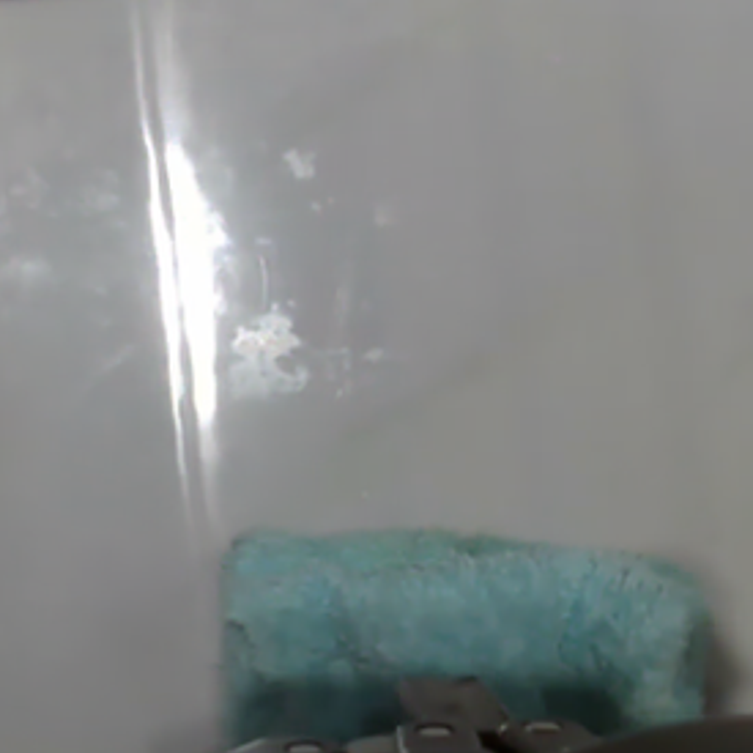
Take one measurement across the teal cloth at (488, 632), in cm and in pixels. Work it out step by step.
Real size ≈ 12.9 cm
Endpoints: (224, 638), (709, 627)
Size in the image = √((709 - 224)² + (638 - 627)²) = 485 px
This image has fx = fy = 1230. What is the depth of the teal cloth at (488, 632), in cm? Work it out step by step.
Distance = focal length · real size / size in the image = 1230 · 12.9 / 485 = 32.7 cm
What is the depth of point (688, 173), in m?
0.372
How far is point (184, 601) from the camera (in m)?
0.368
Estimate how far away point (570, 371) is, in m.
0.370
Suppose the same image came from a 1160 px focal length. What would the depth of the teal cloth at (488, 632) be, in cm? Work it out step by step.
Distance = focal length · real size / size in the image = 1160 · 12.9 / 485 = 30.9 cm
